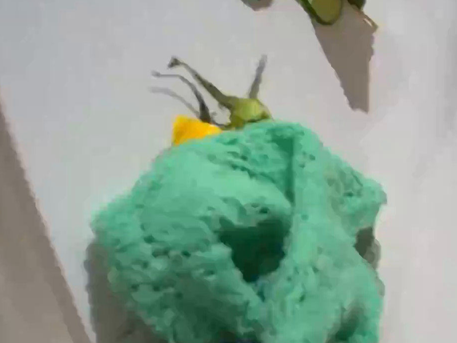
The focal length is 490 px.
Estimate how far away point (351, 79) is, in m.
0.216
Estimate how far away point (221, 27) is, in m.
0.167
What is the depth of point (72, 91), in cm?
12.4
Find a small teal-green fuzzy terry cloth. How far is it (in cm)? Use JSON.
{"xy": [231, 240], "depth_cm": 10.4}
